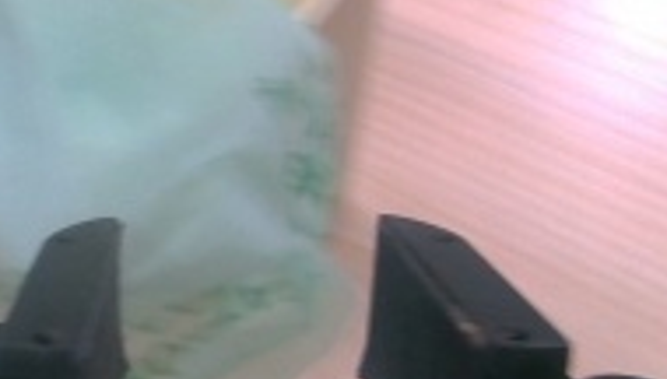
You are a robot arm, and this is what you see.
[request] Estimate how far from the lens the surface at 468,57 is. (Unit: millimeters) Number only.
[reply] 379
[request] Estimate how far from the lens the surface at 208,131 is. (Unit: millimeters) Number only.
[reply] 158
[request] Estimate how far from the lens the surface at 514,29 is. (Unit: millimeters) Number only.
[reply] 392
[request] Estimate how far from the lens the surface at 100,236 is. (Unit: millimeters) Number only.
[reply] 96
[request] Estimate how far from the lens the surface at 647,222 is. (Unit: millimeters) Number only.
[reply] 327
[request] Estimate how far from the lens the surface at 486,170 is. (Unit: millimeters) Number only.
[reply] 340
